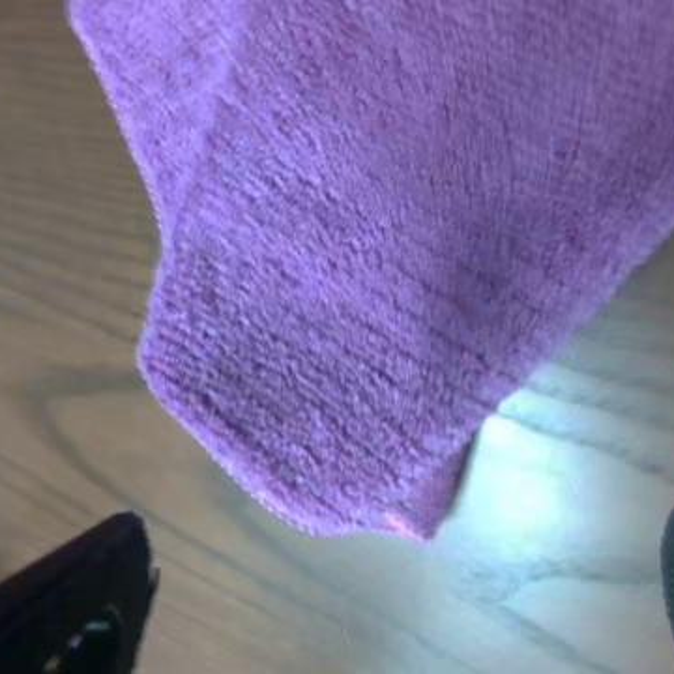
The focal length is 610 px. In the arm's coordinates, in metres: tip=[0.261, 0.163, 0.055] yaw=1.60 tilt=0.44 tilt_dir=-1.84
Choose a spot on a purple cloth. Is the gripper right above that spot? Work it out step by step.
Purple cloth: pixel (424, 161)
Going straight down, the gripper lands at: (474, 445)
Offset right in the image ≈ -0.016 m
Offset up in the image ≈ 0.059 m
Image right, in the arm's axes = (cos(yaw), sin(yaw)) = (cos(1.60), sin(1.60)) = (-0.029, 1.000)
Image up, in the arm's axes = (-sin(yaw), cos(yaw)) = (-1.000, -0.029)
Move = offset right · image right + offset up · image up = -0.016 · (-0.029, 1.000) + 0.059 · (-1.000, -0.029) = (-0.059, -0.018) m
New position = tip + move = (0.261, 0.163) + (-0.059, -0.018) = (0.202, 0.145) m
Length of the move = √((-0.059)² + (-0.018)²) = 0.062 m
Lined up (within 0.02 m)? 0.062 ≥ 0.02, so no
